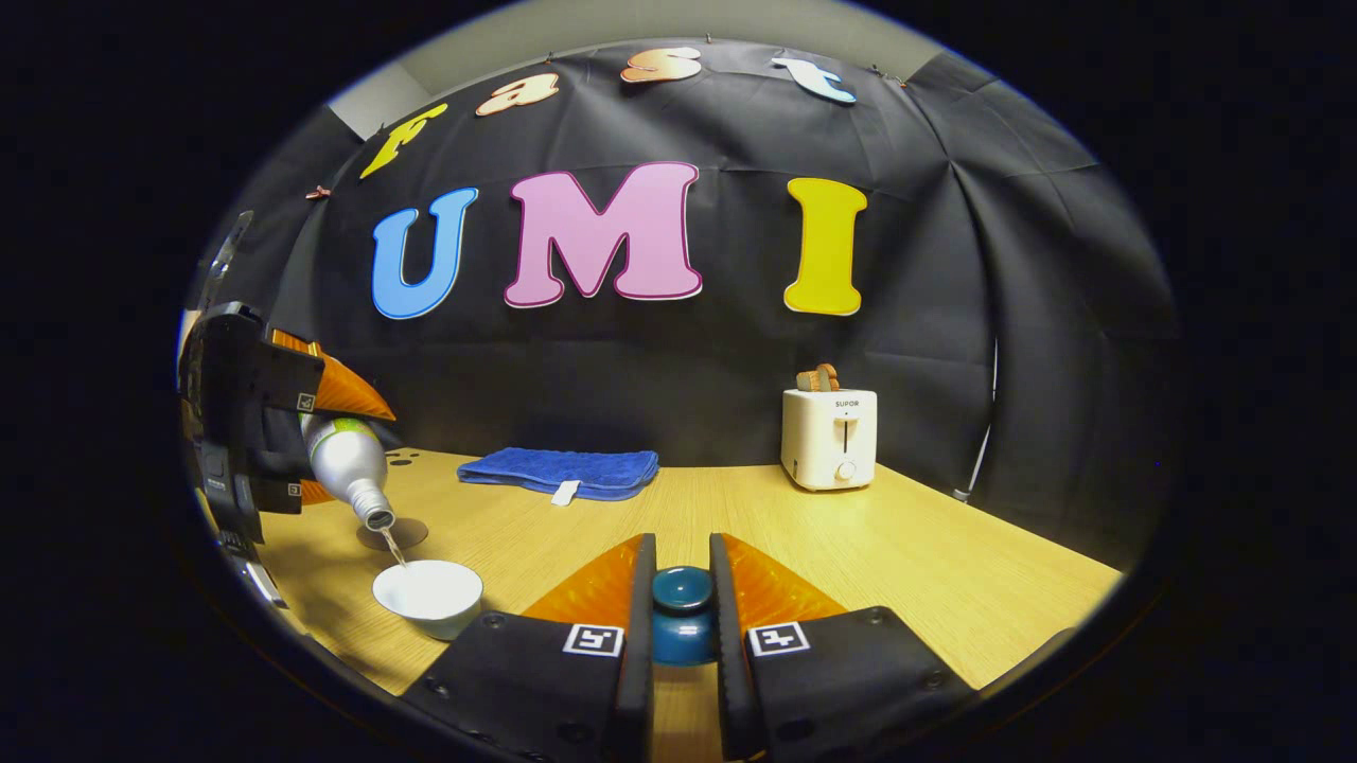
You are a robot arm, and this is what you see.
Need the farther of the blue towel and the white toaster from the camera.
The blue towel.
